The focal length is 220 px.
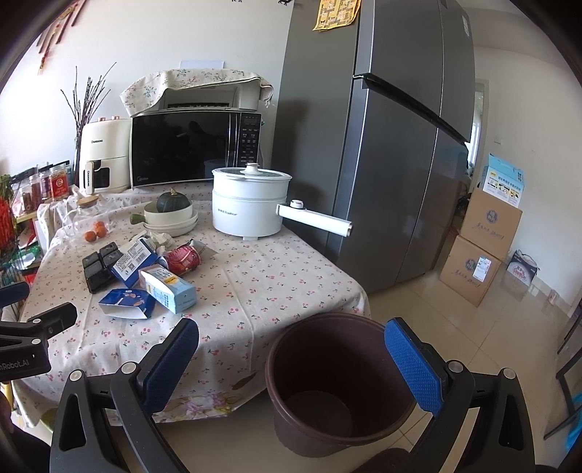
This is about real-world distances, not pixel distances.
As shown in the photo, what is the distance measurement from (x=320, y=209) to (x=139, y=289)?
593mm

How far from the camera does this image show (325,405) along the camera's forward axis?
1.574 feet

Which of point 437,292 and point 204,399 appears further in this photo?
point 437,292

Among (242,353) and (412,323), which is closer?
(242,353)

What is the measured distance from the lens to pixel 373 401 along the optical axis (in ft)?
1.31

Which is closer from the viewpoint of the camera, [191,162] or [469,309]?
[191,162]

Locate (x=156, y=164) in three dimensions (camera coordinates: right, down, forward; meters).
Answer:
(-0.440, -0.297, 0.589)

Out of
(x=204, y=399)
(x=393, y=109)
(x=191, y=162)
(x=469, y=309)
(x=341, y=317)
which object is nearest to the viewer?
(x=204, y=399)

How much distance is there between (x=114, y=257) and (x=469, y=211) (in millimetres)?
1494

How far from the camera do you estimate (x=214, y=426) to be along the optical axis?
0.40 metres

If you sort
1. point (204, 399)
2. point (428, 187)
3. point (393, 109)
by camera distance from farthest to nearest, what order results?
1. point (428, 187)
2. point (393, 109)
3. point (204, 399)

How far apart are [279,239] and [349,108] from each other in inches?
17.58

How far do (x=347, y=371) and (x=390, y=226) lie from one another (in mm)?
526

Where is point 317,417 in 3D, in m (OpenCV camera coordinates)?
(0.062, 0.396, 0.446)

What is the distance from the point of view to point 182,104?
57.8cm

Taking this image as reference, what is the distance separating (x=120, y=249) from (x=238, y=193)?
0.32m

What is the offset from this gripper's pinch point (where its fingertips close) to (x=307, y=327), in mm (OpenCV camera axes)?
(27, 94, 266)

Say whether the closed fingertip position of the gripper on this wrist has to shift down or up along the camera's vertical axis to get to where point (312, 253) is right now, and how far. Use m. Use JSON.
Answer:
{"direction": "up", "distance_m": 0.043}

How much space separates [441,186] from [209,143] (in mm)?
980

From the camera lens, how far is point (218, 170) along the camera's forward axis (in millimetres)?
606

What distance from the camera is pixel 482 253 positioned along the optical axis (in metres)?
0.89

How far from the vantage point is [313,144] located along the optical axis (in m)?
0.72

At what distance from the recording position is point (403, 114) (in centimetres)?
53.7

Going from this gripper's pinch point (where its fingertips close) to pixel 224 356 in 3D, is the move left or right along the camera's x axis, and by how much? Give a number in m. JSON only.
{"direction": "left", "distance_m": 0.107}

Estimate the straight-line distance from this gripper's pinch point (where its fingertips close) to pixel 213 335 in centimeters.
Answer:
22.0

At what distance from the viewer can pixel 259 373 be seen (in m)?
0.39

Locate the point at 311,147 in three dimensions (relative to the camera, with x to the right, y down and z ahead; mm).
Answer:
(67, -388, 734)
